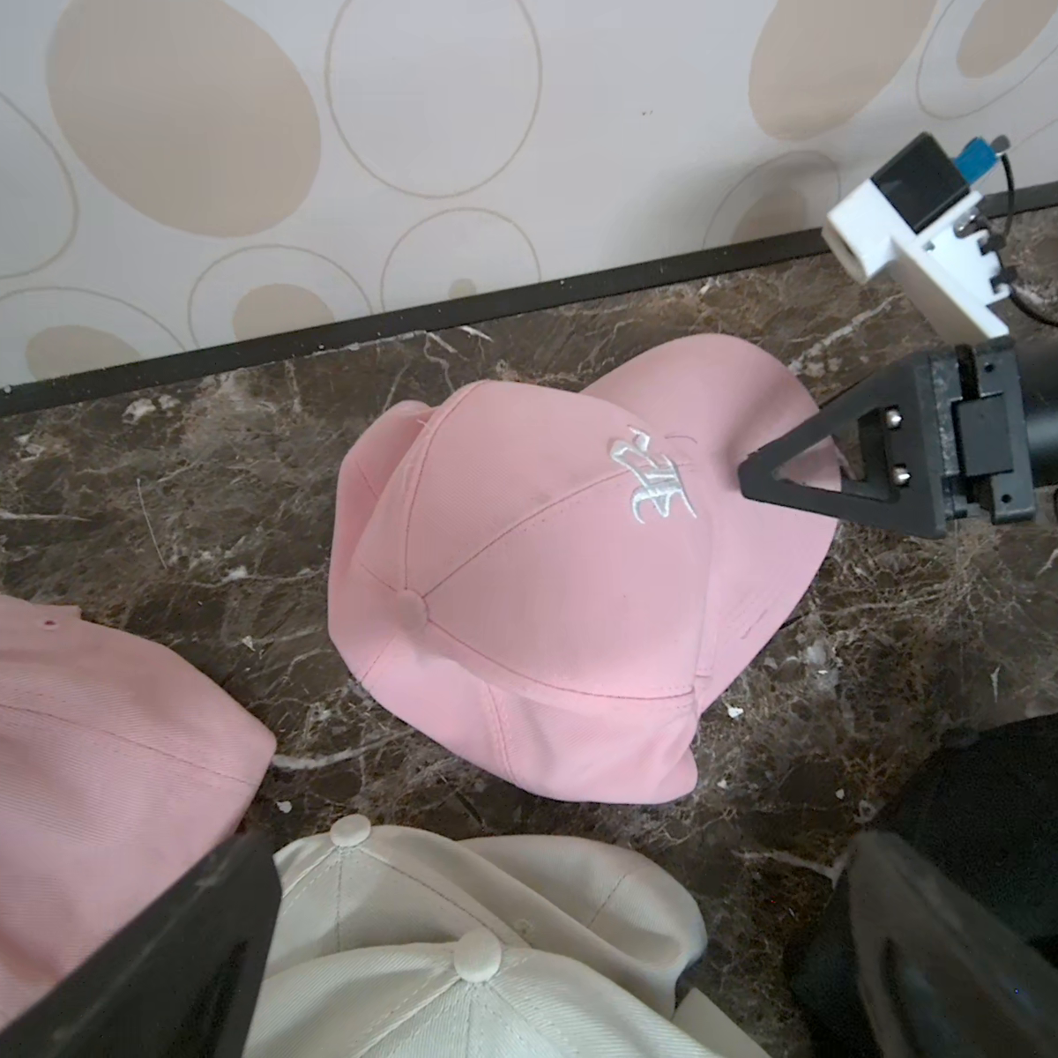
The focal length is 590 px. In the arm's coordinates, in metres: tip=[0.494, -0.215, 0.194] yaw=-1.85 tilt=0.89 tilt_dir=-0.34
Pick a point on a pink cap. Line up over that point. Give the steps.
Pink cap: at (562, 575)
Spot straight below the gripper: (533, 831)
Gap right in the image ≈ 0.007 m
Gap up in the image ≈ 0.079 m
Image right, in the arm's axes = (cos(yaw), sin(yaw)) = (cos(-1.85), sin(-1.85)) = (-0.276, -0.961)
Image up, in the arm's axes = (-sin(yaw), cos(yaw)) = (0.961, -0.276)
Move = gap right × image right + gap up × image up = 0.007 × (-0.276, -0.961) + 0.079 × (0.961, -0.276) = (0.074, -0.029) m
Target = tip + move = (0.494, -0.215) + (0.074, -0.029) = (0.568, -0.244) m
Length of the move = √(0.074² + (-0.029)²) = 0.079 m
Lined up before the move (within 0.02 m)? 0.079 ≥ 0.02, so no
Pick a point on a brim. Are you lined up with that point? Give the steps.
Brim: at (709, 387)
Spot straight below the gripper: (533, 831)
Gap right in the image ≈ 0.086 m
Gap up in the image ≈ 0.189 m
Image right, in the arm's axes = (cos(yaw), sin(yaw)) = (cos(-1.85), sin(-1.85)) = (-0.276, -0.961)
Image up, in the arm's axes = (-sin(yaw), cos(yaw)) = (0.961, -0.276)
Move = gap right × image right + gap up × image up = 0.086 × (-0.276, -0.961) + 0.189 × (0.961, -0.276) = (0.158, -0.135) m
Target = tip + move = (0.494, -0.215) + (0.158, -0.135) = (0.652, -0.350) m
Length of the move = √(0.158² + (-0.135)²) = 0.208 m
Lined up (within 0.02 m)? 0.208 ≥ 0.02, so no
